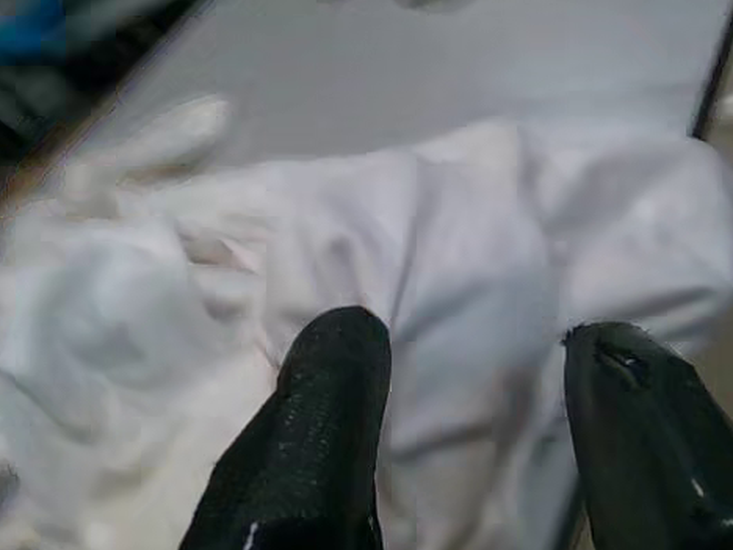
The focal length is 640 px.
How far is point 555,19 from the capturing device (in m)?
0.344

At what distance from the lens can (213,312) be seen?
9.12 inches

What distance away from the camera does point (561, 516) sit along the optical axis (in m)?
0.169

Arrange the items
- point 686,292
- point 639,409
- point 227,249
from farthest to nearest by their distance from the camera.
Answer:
1. point 227,249
2. point 686,292
3. point 639,409

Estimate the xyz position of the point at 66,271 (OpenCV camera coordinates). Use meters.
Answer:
(-0.111, -0.001, 0.247)

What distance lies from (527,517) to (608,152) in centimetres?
12.4

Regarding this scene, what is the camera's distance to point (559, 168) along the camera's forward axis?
22.2 cm

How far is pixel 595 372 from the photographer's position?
8.4cm

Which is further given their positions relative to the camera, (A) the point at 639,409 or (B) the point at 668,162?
(B) the point at 668,162

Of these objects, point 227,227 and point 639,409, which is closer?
point 639,409

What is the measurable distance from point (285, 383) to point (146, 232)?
0.197 metres

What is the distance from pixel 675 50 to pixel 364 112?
18.8cm

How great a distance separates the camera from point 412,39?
16.78 inches

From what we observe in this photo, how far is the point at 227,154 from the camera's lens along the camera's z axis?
1.571ft

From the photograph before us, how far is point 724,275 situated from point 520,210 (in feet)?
0.237

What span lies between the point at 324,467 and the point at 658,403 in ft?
0.125

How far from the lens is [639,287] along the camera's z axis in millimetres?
194

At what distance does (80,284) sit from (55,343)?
2.4cm

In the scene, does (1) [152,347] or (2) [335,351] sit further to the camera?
(1) [152,347]

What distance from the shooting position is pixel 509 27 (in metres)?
0.366

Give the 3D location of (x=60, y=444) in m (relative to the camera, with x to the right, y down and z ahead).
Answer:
(-0.102, 0.057, 0.219)

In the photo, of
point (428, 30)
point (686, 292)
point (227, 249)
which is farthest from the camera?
point (428, 30)

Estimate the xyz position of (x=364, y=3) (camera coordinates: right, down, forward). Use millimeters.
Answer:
(-1, -215, 514)
